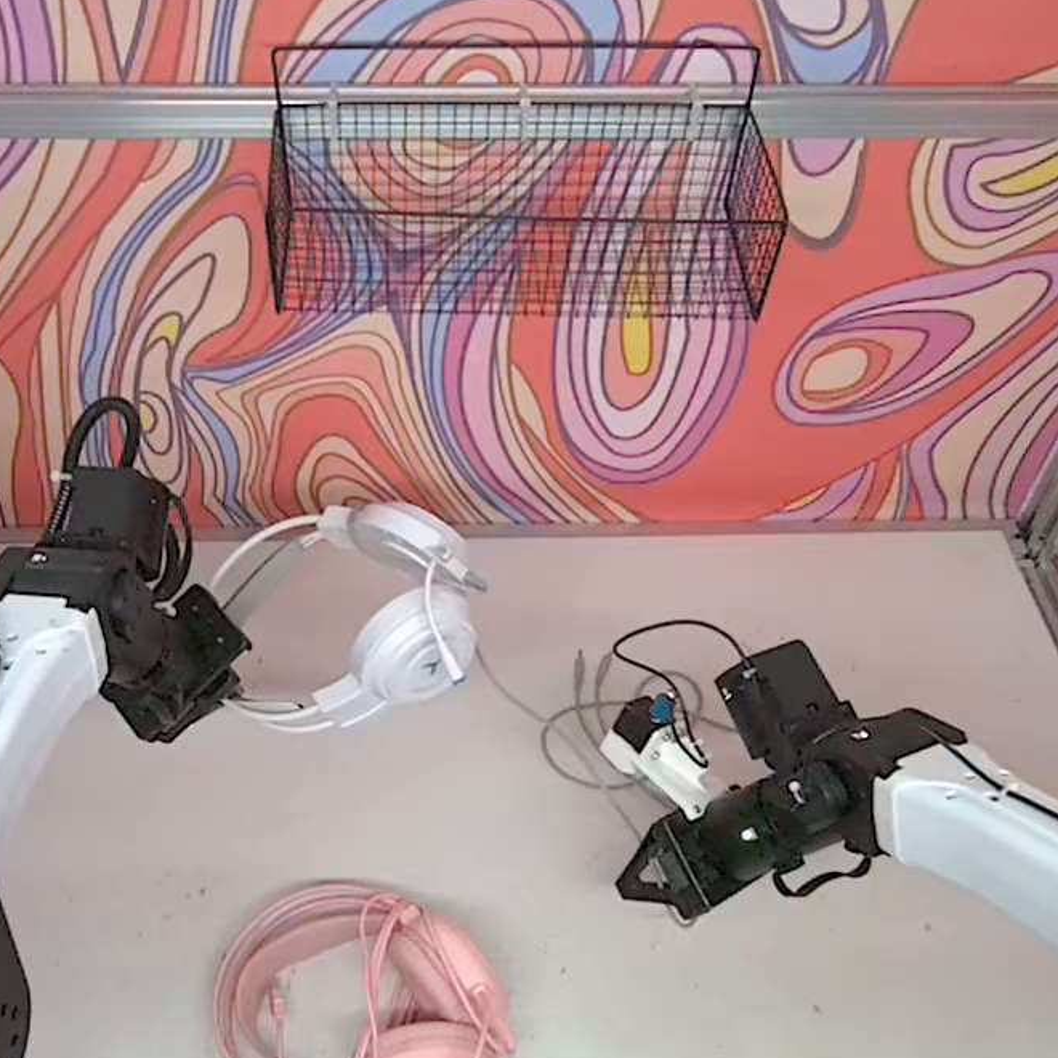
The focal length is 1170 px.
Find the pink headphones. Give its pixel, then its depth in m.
(430, 1055), 0.791 m
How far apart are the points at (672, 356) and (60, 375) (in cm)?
59.3
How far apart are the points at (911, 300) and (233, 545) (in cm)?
67.0
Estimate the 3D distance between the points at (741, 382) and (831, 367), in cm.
8.5
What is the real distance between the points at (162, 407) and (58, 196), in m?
0.23
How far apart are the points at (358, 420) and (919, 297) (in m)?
0.54
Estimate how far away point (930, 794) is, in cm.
61.4
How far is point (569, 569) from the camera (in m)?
1.28
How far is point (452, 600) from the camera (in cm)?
82.8
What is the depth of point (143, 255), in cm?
104.8
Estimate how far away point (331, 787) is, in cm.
90.7
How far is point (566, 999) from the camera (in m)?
0.92
